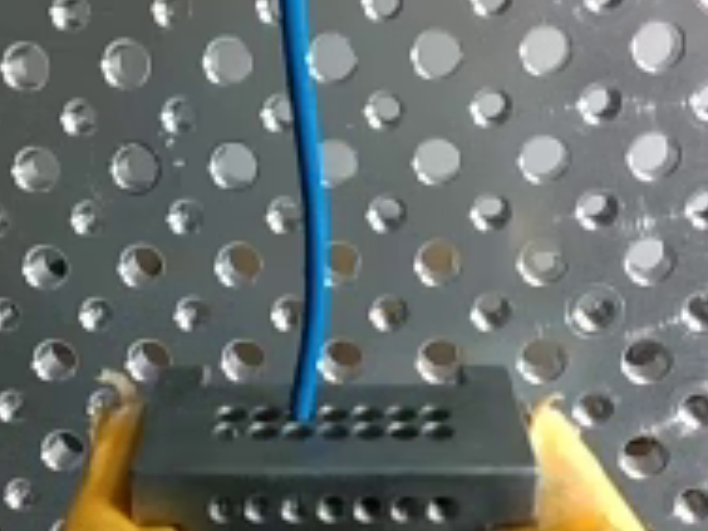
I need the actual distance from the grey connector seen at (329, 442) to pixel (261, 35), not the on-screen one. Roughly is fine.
0.11 metres
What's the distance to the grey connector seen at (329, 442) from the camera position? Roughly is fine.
0.13 metres
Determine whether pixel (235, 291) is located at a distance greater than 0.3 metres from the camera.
No
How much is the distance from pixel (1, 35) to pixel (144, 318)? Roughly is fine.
0.06 metres
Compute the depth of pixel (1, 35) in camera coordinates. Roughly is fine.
0.22 metres
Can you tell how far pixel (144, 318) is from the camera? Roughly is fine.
0.23 metres
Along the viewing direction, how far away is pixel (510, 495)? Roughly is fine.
0.12 metres
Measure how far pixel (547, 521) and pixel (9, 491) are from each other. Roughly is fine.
0.16 metres
